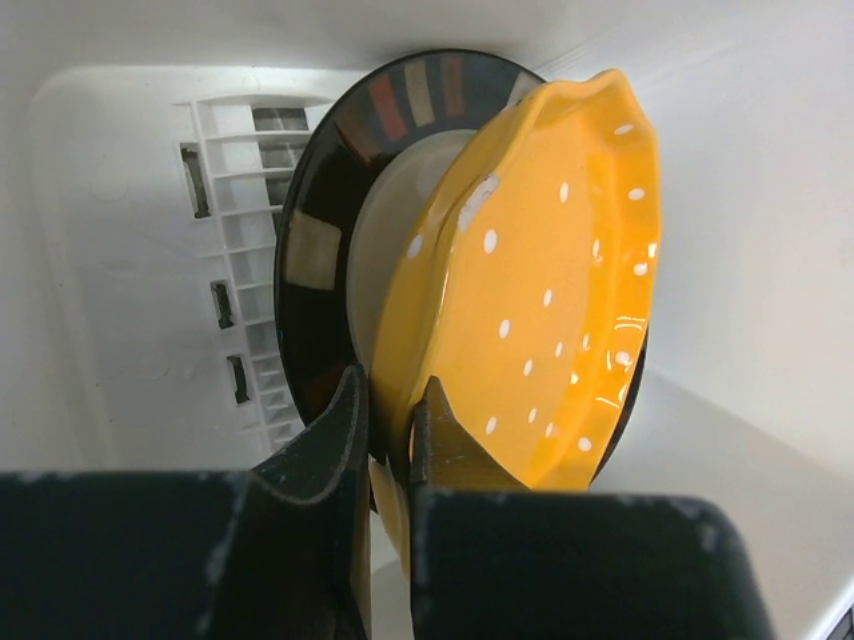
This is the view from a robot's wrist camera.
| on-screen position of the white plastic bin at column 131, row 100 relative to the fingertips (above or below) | above |
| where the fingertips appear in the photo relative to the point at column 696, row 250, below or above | below |
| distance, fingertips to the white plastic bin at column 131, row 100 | 14.6 cm |
